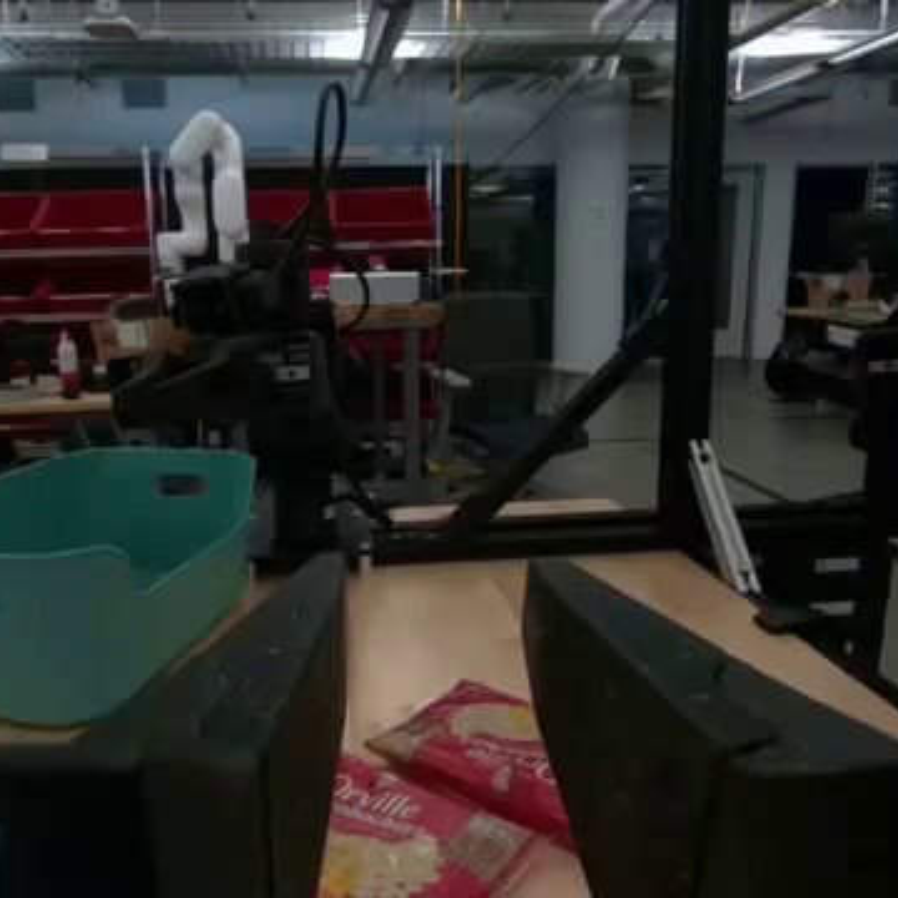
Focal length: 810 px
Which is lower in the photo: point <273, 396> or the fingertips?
the fingertips
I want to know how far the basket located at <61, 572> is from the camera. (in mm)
approx. 457 mm
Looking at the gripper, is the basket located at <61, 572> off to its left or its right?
left
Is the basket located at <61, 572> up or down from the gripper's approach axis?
down
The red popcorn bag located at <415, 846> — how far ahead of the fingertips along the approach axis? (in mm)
approx. 185 mm
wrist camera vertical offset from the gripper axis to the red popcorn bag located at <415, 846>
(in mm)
down by 235 mm
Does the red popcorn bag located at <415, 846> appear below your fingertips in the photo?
yes
